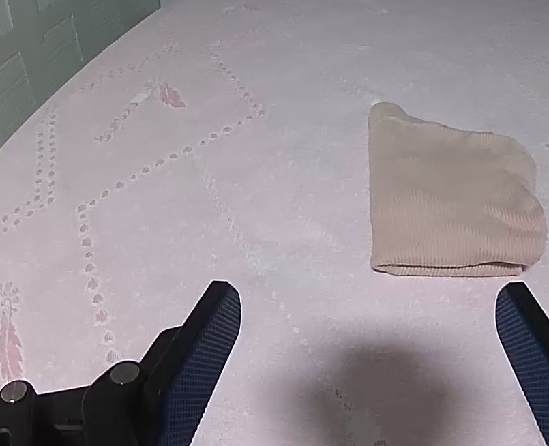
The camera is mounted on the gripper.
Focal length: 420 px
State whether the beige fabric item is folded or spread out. Folded up
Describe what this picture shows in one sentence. A folded beige ribbed fabric item lies on a pale pink patterned bed cover, with the dark fingers of a gripper visible at the bottom of the view.
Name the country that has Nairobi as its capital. Nairobi is the capital of Kenya.
I want the one farther from the camera, pixel (262, 3) or the pink bed at (170, 196). pixel (262, 3)
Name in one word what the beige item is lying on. Bed
